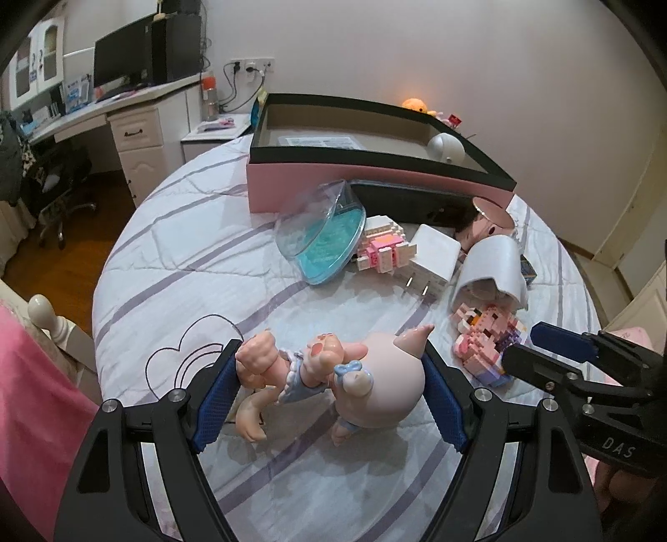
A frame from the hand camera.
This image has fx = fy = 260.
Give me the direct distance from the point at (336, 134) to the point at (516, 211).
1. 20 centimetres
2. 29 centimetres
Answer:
2. 29 centimetres
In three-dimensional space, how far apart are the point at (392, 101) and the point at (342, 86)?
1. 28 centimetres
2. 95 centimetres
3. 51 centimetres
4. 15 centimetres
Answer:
1. 28 centimetres
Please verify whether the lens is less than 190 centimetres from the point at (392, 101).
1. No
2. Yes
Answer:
2. Yes
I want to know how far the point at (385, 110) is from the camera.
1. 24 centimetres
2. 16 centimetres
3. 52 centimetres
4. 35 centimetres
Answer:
4. 35 centimetres
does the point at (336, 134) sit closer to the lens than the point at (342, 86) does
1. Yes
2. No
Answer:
1. Yes
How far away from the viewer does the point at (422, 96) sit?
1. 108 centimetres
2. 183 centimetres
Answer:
1. 108 centimetres
